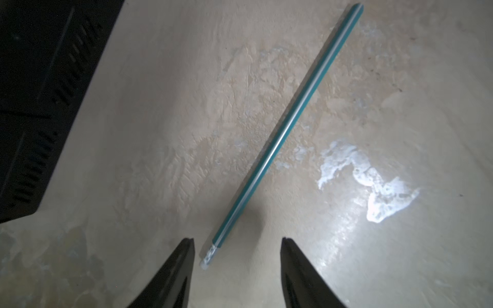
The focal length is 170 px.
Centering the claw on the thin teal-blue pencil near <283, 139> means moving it 2.7cm right and 4.5cm up.
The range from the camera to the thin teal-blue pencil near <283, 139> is 10.8cm.
